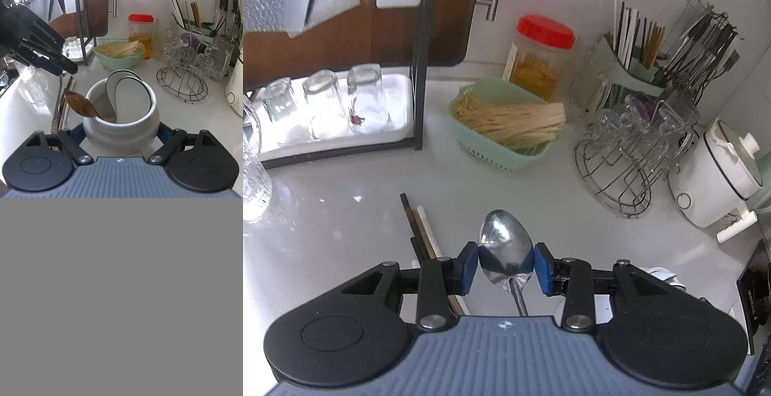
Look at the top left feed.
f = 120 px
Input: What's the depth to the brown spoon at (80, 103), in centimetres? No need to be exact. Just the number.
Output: 9
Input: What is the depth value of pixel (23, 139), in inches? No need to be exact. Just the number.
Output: 7
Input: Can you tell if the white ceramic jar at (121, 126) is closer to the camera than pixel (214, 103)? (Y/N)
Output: Y.
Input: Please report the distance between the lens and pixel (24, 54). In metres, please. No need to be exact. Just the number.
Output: 0.14
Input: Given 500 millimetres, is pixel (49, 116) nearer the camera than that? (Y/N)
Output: Y.
